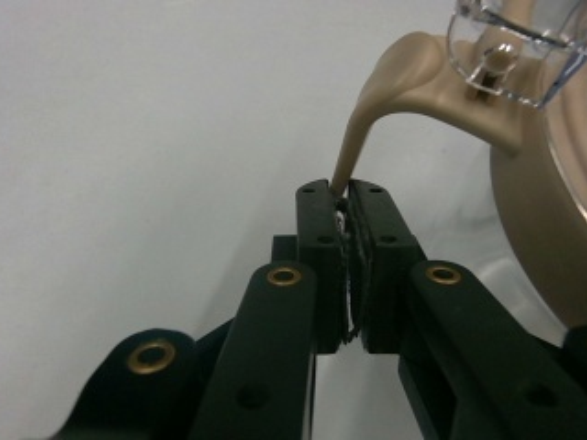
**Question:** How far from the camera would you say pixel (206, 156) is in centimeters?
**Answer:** ~16.6 centimeters

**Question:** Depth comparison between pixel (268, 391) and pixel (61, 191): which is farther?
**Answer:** pixel (61, 191)

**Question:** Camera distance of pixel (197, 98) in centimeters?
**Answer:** ~18.0 centimeters

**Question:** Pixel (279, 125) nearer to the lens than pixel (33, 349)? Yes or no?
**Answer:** no

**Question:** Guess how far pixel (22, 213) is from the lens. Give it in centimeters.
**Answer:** ~15.3 centimeters

